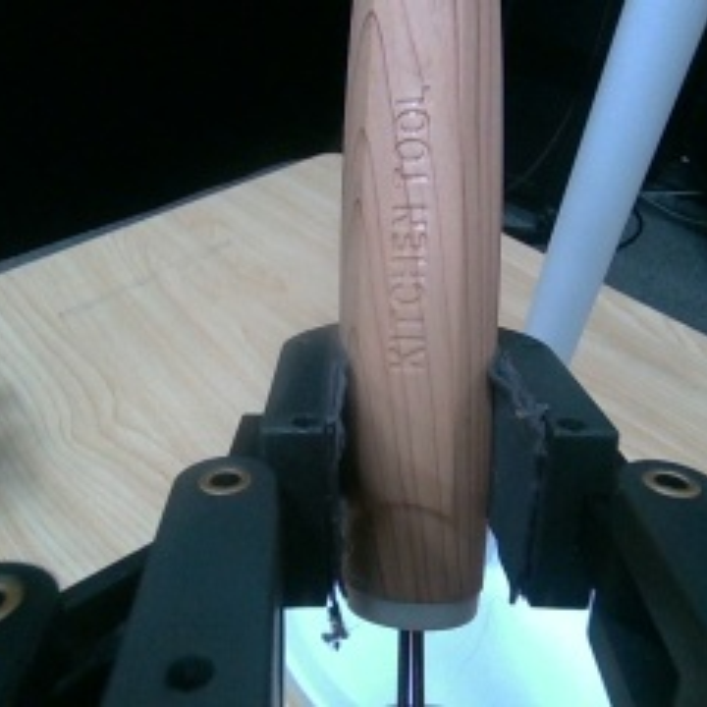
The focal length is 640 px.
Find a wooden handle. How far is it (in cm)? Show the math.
Pixel: (422, 178)
Edge pixels: (343, 315), (496, 315)
Span in pixels = 496 − 343 = 153 px
Actual span ≈ 2.3 cm
Depth = focal length × actual span ÷ span in pixels = 640 × 2.3 ÷ 153 = 9.6 cm
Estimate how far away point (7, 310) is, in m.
0.463
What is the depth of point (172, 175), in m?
1.515
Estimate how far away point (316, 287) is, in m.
0.497
